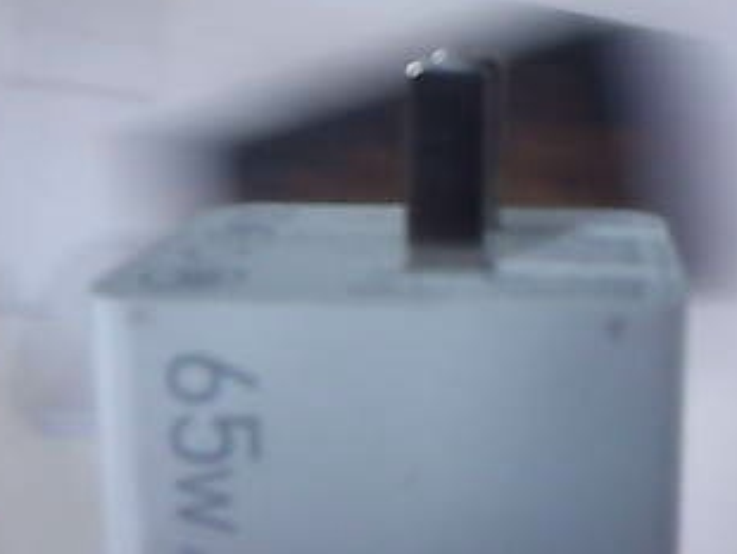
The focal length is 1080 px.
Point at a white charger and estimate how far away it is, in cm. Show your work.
Location: (391, 422)
Edges: (101, 401), (678, 401)
Span in pixels = 678 - 101 = 577 px
True span ≈ 4.2 cm
Distance from the camera = focal length * true span / span in pixels = 1080 * 4.2 / 577 = 7.9 cm
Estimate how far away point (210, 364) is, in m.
0.078
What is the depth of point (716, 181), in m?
0.294
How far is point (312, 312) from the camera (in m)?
0.077
